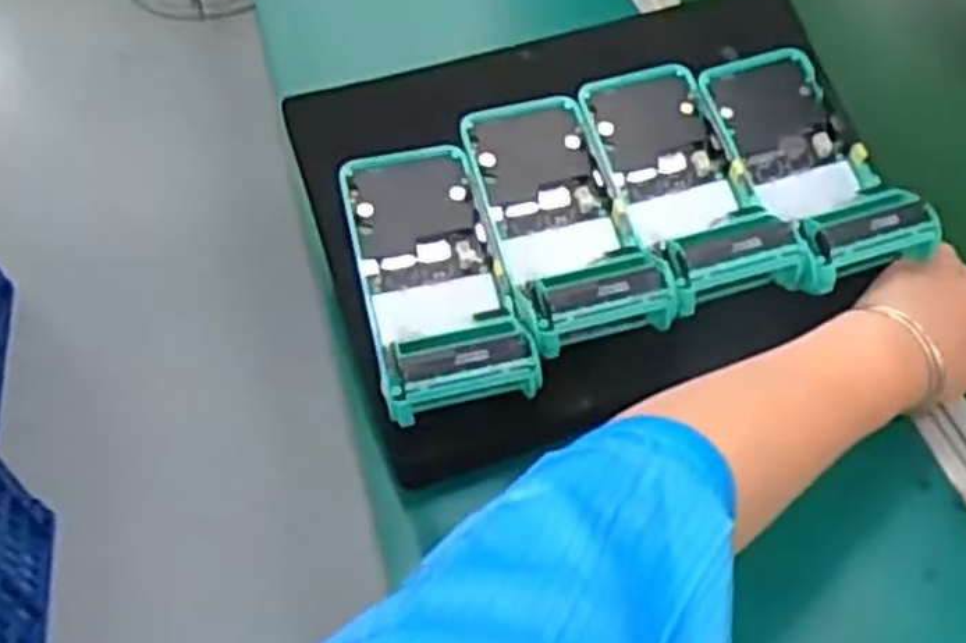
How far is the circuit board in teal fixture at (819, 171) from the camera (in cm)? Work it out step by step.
Opposite edges: (747, 57), (879, 270)
True size ≈ 14.8 cm
Apparent size = sqrt((879 - 747)^2 + (270 - 57)^2) = 251 px
Focal length ≈ 970 px
Distance from the camera = focal length * true size / apparent size = 970 * 14.8 / 251 = 57.2 cm
